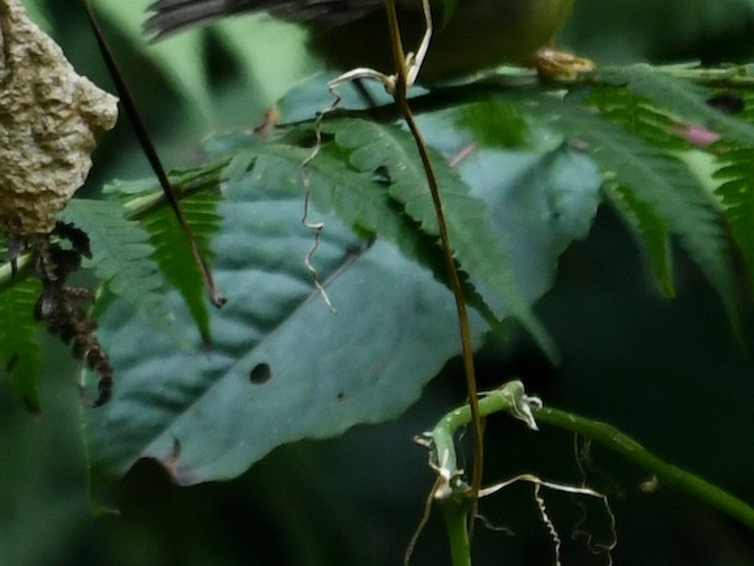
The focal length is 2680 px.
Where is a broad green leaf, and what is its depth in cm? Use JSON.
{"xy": [316, 318], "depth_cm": 58.8}
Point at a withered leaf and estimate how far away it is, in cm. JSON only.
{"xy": [5, 98], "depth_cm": 47.5}
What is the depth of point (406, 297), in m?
0.586
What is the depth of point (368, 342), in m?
0.579
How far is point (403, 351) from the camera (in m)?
0.575
